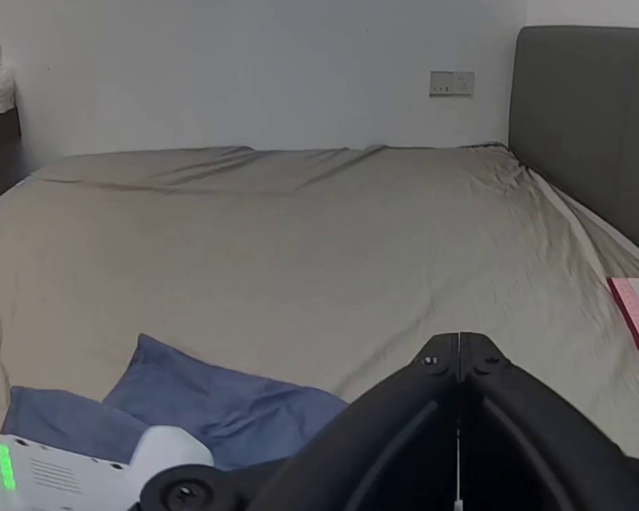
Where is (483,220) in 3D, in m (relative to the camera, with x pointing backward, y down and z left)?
(-0.894, -0.079, -0.396)

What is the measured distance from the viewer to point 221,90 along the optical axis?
140.7 centimetres

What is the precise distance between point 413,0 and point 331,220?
0.90 m

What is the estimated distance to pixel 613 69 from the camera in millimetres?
651

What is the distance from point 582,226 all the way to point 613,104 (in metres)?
0.32

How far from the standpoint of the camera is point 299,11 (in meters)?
1.24

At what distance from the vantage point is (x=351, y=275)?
752 millimetres

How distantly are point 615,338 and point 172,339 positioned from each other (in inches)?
27.91

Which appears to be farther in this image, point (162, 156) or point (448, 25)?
point (162, 156)

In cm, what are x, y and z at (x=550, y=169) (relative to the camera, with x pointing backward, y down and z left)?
(-103.5, -25.2, -70.4)

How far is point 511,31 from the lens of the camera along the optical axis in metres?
1.19

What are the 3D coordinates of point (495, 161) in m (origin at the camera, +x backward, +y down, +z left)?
(-1.274, -0.332, -0.624)

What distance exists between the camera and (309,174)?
1.25 m

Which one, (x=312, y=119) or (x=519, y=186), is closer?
(x=519, y=186)

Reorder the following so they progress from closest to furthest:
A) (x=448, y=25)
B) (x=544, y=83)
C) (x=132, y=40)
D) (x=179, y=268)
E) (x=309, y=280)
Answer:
(x=309, y=280)
(x=179, y=268)
(x=544, y=83)
(x=448, y=25)
(x=132, y=40)

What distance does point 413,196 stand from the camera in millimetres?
1044

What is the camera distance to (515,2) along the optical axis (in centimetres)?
113.1

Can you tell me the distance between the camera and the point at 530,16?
1.12m

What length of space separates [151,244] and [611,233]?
42.89 inches

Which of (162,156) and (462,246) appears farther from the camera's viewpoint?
(162,156)

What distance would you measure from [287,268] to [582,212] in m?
0.75

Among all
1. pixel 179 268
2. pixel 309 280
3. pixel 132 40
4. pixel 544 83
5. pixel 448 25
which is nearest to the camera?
pixel 309 280

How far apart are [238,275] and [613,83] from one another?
94.2 centimetres
